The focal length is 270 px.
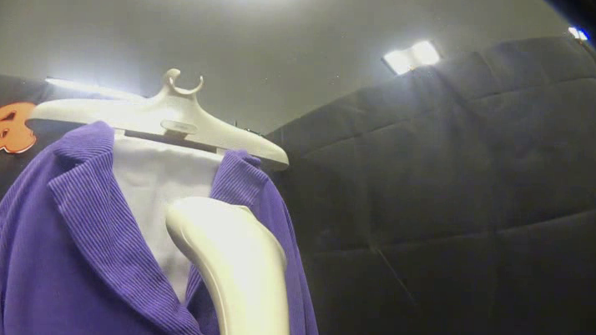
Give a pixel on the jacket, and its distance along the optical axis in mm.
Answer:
(72, 318), 124 mm

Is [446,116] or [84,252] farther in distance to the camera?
[446,116]

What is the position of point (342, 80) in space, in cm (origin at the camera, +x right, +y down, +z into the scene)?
(46.6, -102.1, 262.0)

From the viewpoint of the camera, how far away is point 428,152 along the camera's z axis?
2.211ft

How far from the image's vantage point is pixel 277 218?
33.2 centimetres

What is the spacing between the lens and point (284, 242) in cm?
31.8

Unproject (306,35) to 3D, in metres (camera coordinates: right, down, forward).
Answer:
(0.120, -1.268, 2.015)

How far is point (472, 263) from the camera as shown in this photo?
19.30 inches

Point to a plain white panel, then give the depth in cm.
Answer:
[155, 185], 25.3 cm

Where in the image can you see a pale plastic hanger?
[168, 118]

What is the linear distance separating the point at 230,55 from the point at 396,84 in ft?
5.720

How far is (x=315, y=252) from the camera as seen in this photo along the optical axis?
0.761 meters

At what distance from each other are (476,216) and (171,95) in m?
0.650

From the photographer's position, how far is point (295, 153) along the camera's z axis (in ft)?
3.335

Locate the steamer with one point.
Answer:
(247, 318)

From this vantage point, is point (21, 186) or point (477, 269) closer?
point (21, 186)

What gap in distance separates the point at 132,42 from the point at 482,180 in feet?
7.829

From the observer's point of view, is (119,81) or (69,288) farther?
(119,81)

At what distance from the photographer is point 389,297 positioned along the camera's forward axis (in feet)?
1.887

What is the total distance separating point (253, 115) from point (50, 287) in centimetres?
306.8

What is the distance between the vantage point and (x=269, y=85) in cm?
261.4
